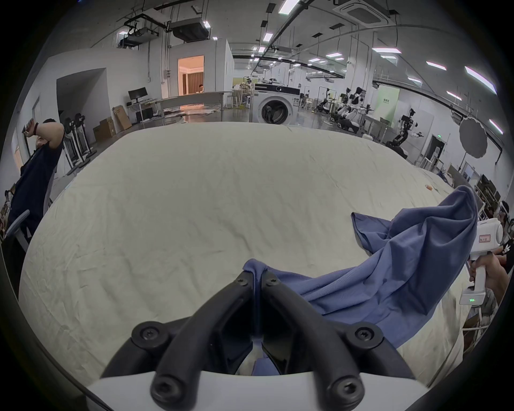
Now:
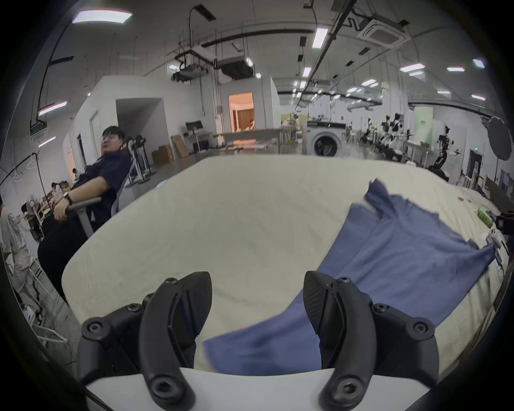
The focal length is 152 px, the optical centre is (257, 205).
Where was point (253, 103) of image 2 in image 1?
[203, 66]
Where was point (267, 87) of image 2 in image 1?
[221, 50]
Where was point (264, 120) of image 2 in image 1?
[214, 84]
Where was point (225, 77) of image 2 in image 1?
[176, 40]
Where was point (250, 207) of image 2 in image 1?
[127, 214]
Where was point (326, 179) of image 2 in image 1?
[254, 154]
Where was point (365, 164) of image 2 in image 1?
[316, 134]
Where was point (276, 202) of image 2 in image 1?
[162, 202]
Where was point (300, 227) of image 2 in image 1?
[179, 257]
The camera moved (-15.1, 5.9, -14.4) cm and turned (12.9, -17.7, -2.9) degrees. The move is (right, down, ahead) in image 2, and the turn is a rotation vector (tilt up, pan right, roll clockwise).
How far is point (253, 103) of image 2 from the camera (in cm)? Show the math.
Match in image 1: (203, 66)
Lens distortion: too large to triangulate
Depth by eye ≈ 567.4 cm
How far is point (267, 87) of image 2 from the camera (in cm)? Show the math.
Match in image 1: (221, 50)
Lens distortion: too large to triangulate
Depth by eye ≈ 519.6 cm
